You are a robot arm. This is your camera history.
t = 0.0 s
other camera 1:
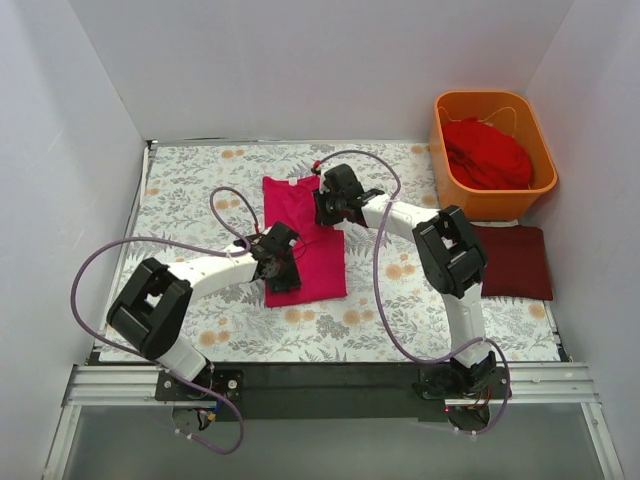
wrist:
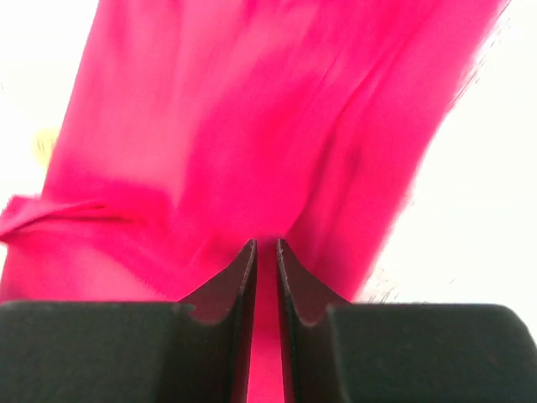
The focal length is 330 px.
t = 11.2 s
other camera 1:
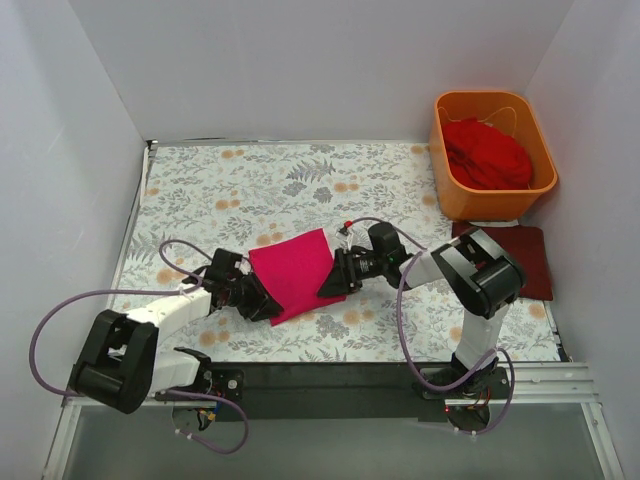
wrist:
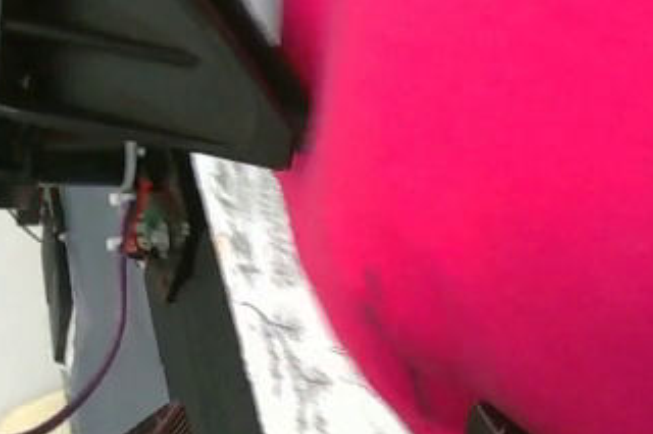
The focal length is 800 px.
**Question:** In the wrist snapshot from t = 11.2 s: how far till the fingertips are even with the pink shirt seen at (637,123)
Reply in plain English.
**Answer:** The pink shirt seen at (637,123): 2.1 cm.

